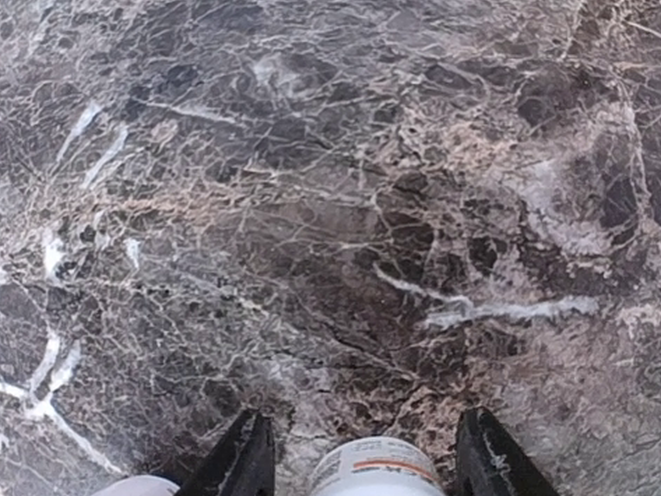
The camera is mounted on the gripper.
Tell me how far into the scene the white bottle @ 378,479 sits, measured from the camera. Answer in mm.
It's about 76 mm away.
